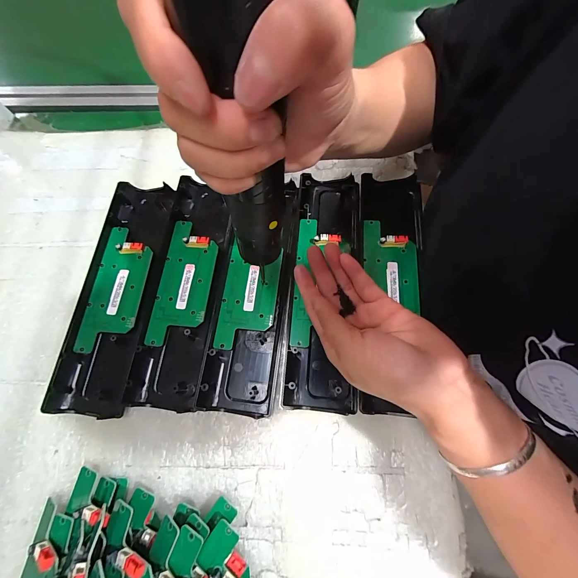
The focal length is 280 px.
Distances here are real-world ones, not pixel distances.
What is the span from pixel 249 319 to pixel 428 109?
0.838 ft

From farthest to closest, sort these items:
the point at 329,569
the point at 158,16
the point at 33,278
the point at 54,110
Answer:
1. the point at 54,110
2. the point at 33,278
3. the point at 329,569
4. the point at 158,16

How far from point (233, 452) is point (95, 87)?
52.3 cm

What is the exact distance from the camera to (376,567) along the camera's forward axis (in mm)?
215

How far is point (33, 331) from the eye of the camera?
0.957 feet

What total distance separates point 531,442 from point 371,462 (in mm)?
117

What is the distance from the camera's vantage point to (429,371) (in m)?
0.17

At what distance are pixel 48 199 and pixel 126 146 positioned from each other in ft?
0.38

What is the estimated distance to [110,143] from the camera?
1.199ft

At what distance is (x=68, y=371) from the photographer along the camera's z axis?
27.0 cm

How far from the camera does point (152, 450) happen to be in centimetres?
25.0

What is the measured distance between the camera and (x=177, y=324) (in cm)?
27.6

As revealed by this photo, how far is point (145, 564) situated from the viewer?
0.614 feet

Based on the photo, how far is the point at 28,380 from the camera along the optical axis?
0.905 ft

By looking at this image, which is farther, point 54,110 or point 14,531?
point 54,110

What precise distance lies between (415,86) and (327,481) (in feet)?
1.11

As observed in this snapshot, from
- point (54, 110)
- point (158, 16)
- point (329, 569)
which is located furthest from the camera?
point (54, 110)

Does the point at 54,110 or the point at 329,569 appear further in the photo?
the point at 54,110

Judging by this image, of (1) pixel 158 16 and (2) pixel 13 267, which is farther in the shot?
(2) pixel 13 267

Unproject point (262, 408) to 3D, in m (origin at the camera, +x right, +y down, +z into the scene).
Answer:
(-0.024, 0.109, 0.252)

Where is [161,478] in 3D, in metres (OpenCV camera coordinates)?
(-0.112, 0.167, 0.243)

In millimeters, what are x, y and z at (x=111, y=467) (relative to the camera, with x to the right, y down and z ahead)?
(-159, 160, 248)

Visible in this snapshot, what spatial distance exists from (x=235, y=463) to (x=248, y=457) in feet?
0.04
